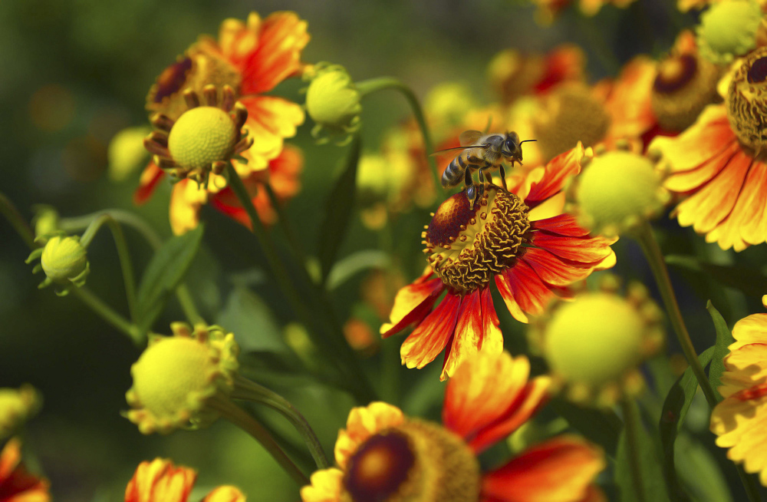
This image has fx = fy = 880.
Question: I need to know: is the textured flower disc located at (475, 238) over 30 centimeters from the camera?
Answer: no

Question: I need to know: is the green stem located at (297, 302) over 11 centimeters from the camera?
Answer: yes

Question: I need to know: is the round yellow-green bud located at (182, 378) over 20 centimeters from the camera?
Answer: no

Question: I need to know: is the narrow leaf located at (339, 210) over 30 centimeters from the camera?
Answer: no

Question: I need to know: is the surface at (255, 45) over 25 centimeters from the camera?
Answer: no

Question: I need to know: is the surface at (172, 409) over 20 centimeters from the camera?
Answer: no

